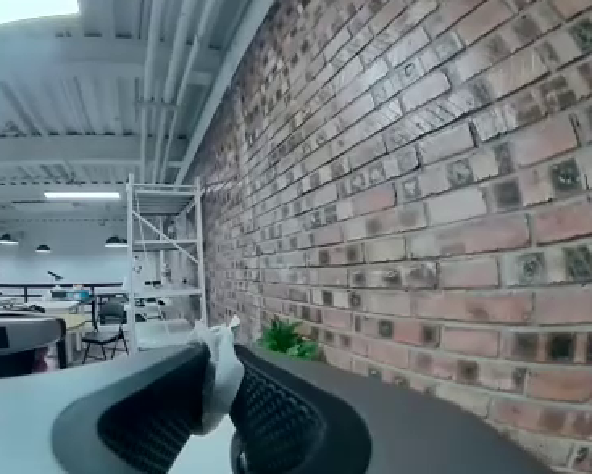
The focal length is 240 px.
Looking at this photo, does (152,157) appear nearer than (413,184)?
No

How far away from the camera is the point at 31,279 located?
8.923 ft

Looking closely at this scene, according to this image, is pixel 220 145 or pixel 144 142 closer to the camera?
pixel 220 145

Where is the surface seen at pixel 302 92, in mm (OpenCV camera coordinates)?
(44, -494, 786)

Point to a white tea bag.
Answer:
[218,384]

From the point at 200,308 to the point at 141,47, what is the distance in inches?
84.41

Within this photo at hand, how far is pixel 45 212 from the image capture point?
9.255ft

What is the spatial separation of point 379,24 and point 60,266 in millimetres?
5238

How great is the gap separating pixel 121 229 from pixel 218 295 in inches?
130.37

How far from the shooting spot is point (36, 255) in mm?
2805

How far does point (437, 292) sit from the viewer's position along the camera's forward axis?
480 mm

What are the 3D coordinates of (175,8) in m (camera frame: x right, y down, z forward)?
(-0.676, -1.535, 1.103)

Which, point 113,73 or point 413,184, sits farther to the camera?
point 113,73

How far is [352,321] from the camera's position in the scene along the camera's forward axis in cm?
66.4

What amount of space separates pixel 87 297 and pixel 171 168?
257.8 centimetres

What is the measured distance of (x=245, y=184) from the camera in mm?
1206

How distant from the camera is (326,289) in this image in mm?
747

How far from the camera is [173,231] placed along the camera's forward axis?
2.549 m
